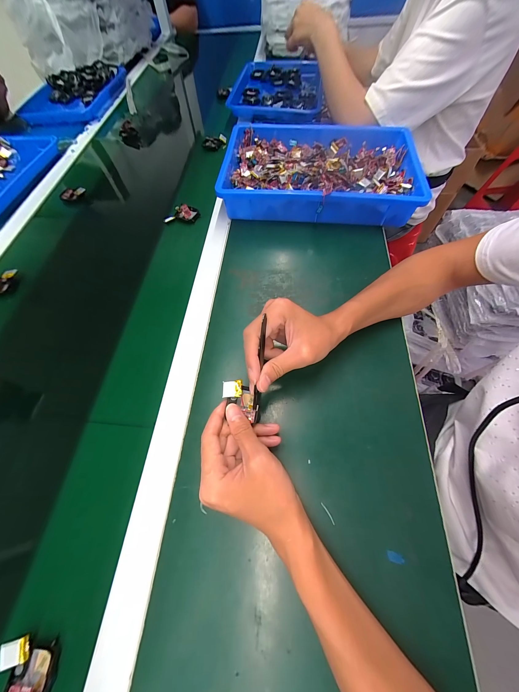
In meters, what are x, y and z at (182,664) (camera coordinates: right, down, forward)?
(-0.070, 0.289, 0.211)

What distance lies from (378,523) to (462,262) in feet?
1.14

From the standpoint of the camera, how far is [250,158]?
0.49m

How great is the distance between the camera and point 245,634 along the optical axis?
0.22m

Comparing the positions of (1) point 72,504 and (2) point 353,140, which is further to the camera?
(2) point 353,140

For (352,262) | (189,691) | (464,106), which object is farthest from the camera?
(464,106)

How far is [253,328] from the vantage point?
0.24 meters

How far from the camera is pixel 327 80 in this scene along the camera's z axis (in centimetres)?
62.6

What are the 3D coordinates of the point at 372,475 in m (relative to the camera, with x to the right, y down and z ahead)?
(0.131, 0.149, 0.268)

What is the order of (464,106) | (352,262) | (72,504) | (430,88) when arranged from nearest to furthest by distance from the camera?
(72,504) → (352,262) → (430,88) → (464,106)

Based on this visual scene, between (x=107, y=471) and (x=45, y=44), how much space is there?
130.9 centimetres

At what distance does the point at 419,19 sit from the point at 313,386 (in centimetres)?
89.5

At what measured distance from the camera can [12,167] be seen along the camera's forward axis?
58.0cm

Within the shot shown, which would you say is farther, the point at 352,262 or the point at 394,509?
the point at 352,262

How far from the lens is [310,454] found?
11.05 inches

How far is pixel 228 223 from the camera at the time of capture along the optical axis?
1.518 feet

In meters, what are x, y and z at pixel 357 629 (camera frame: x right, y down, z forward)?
(0.076, 0.222, 0.182)

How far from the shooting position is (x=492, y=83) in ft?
1.61

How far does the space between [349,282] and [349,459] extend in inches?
10.77

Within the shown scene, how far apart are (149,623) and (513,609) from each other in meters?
0.44

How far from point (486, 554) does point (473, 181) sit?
1.86 m

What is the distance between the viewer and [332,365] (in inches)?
12.87

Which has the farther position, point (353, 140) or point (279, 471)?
point (353, 140)
